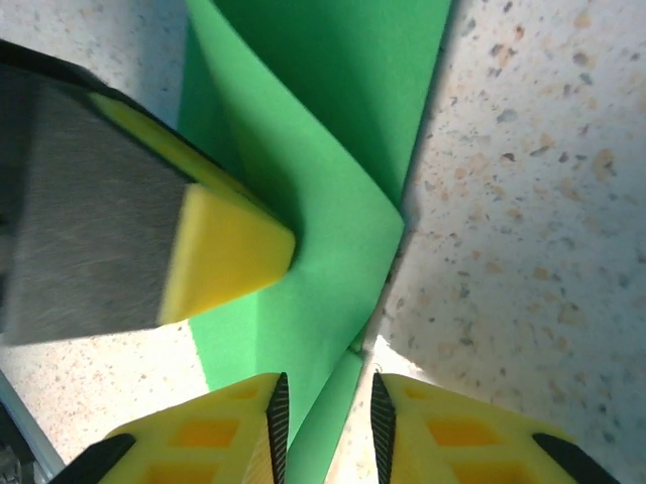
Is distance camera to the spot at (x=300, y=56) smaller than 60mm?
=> nope
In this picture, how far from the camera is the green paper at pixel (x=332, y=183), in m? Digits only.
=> 0.103
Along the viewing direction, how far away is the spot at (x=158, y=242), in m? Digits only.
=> 0.085
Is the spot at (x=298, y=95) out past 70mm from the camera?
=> yep
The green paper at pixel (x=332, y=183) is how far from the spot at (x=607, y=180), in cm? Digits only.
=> 5.9
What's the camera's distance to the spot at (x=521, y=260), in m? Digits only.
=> 0.082
